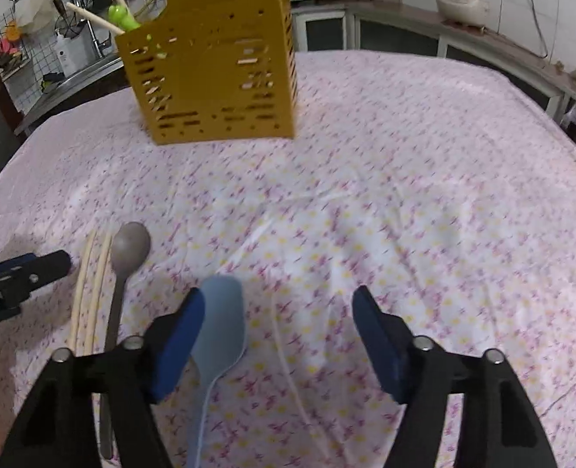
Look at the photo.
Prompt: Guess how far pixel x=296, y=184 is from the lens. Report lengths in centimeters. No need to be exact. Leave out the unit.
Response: 20

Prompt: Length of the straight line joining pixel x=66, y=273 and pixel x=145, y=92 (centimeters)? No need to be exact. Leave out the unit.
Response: 18

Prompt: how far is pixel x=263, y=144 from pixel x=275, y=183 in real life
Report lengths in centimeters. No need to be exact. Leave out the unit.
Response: 5

